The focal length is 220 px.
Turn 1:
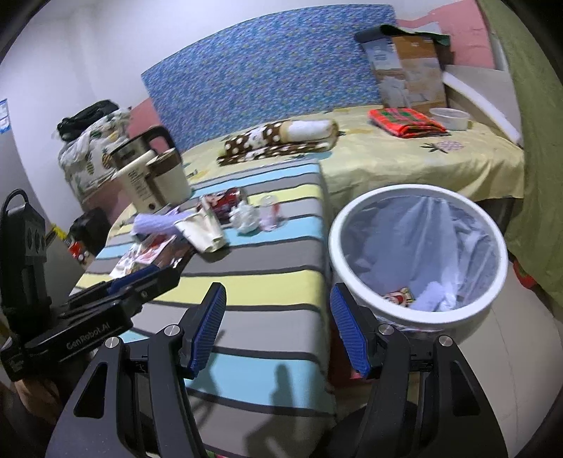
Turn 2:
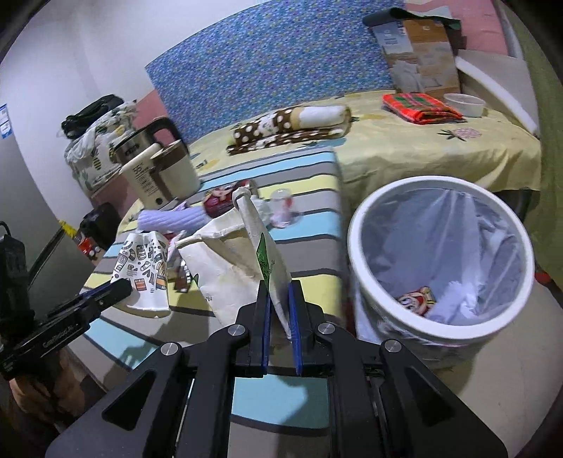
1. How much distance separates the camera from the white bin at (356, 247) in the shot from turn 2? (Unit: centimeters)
21.5 cm.
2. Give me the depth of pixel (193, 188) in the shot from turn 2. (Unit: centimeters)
50.4 cm.
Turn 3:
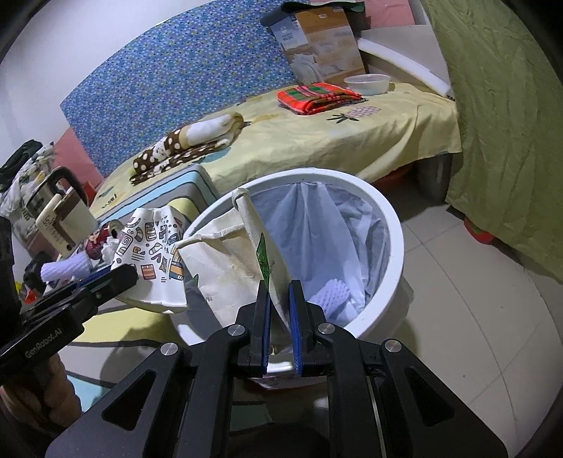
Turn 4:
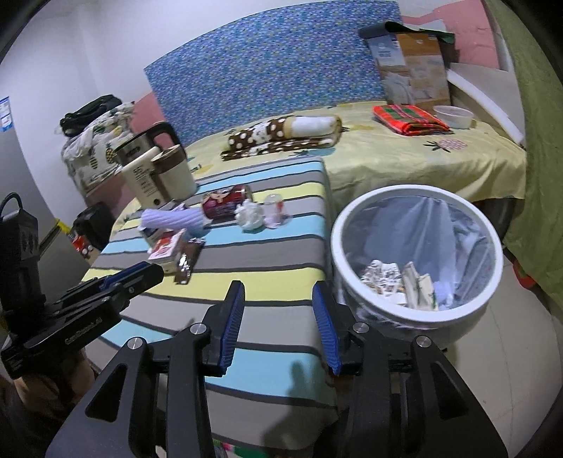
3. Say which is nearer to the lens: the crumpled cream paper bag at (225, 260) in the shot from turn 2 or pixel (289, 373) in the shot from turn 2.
The crumpled cream paper bag at (225, 260) in the shot from turn 2.
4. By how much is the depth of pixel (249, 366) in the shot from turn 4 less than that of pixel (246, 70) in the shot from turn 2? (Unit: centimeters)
96.3 cm.
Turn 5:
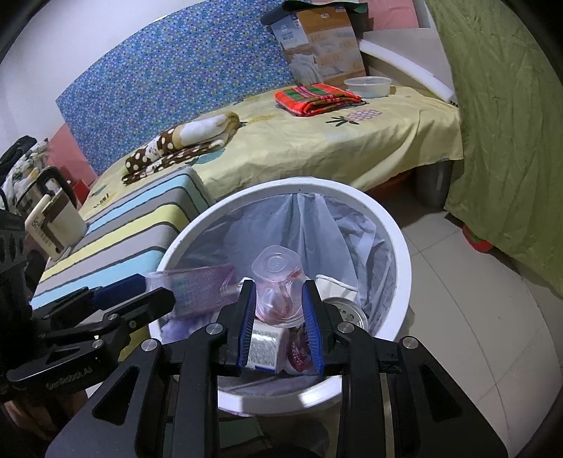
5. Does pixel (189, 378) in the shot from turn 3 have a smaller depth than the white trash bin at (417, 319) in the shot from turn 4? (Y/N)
Y.
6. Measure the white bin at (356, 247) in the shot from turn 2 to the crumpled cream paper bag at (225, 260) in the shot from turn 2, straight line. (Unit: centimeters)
14.5 cm.
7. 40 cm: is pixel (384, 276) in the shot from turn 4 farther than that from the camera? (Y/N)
N.
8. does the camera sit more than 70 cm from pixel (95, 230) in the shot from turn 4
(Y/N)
Y.
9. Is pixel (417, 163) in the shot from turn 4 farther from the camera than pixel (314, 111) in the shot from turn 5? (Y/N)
N.
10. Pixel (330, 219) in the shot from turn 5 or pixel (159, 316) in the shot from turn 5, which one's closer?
Pixel (159, 316) in the shot from turn 5.
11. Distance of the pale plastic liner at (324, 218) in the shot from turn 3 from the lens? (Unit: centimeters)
28.2 cm.
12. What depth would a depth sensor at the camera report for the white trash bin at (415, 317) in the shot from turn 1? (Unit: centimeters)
14.7 cm.
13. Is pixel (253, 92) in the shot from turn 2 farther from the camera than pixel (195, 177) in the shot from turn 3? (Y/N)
Y.
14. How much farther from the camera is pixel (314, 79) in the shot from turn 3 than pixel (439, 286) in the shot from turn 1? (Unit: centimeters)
67.4 cm.
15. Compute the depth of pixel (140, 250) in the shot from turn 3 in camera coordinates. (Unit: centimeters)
14.0 cm.
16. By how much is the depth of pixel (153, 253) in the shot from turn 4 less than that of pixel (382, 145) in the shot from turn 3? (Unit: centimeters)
22.6 cm.
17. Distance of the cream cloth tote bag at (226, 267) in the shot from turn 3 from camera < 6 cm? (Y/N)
N.
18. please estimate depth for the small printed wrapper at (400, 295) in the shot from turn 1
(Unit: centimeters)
29.0 cm.
